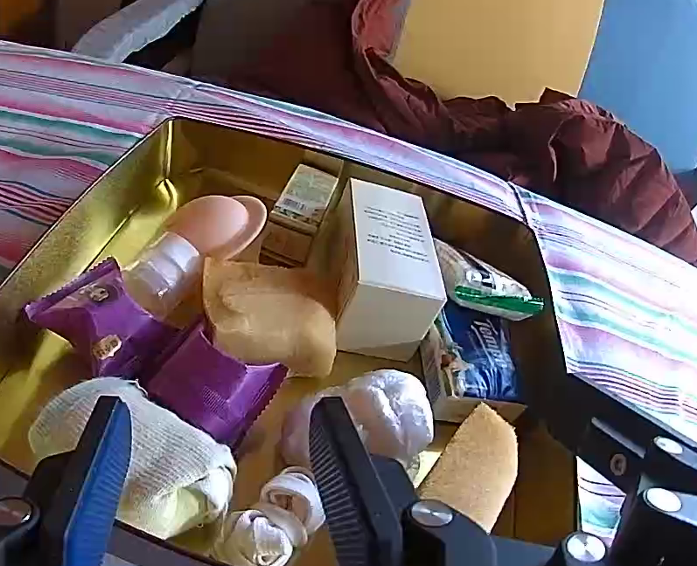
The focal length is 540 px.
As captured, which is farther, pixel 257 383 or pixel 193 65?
pixel 193 65

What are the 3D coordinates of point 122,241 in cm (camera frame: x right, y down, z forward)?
(-14.1, -2.6, 31.7)

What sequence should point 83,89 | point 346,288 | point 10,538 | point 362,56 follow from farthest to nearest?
point 362,56
point 83,89
point 346,288
point 10,538

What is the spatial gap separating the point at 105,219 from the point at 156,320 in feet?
0.292

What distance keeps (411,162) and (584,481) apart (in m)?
0.322

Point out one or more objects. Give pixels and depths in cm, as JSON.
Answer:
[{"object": "yellow sponge", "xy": [477, 474], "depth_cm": 20.0}, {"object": "white box", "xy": [393, 269], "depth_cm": 27.8}, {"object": "gold metal tin", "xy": [92, 217], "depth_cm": 28.0}, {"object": "pink-capped bottle", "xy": [197, 238], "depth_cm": 27.9}]

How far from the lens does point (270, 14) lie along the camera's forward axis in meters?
0.924

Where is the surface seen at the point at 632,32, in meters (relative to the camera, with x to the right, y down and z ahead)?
(0.614, -0.486, 0.908)

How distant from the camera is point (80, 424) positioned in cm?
18.1

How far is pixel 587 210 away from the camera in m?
0.722

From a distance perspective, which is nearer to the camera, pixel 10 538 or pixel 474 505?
pixel 10 538

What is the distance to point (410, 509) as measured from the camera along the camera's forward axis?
0.269ft

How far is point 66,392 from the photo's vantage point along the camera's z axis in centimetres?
19.3

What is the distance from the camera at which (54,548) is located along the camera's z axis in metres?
0.064

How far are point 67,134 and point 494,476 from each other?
400 mm

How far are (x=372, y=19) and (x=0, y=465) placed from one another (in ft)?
2.700

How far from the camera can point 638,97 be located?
3.174ft

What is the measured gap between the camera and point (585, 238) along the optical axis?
0.515 m
